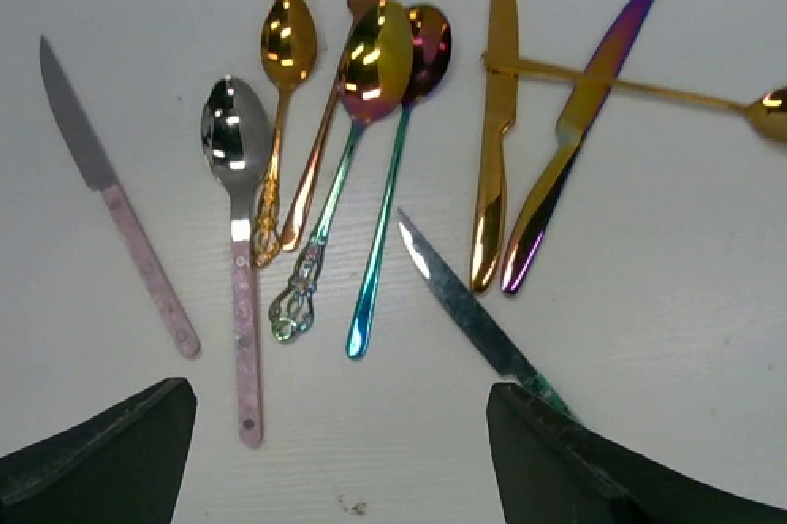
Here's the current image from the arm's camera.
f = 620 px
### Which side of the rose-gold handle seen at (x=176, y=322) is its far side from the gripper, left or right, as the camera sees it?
Left.

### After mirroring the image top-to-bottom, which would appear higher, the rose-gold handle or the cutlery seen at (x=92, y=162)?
The rose-gold handle.

